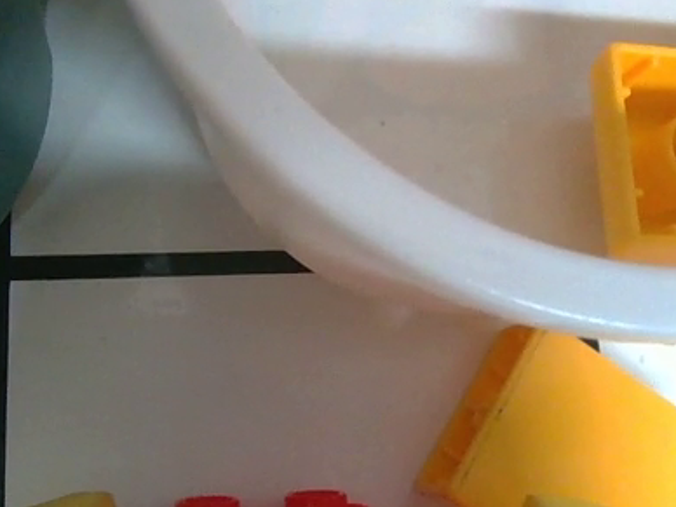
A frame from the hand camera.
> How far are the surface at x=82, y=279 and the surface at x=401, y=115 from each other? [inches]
2.4 inches
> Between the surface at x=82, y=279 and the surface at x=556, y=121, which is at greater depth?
the surface at x=556, y=121
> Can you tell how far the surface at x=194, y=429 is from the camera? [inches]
4.2 inches
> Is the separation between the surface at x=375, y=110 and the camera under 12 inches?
yes
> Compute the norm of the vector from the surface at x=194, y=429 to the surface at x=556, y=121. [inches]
3.3 inches
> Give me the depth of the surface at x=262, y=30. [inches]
4.7 inches
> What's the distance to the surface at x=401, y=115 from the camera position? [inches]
4.8 inches
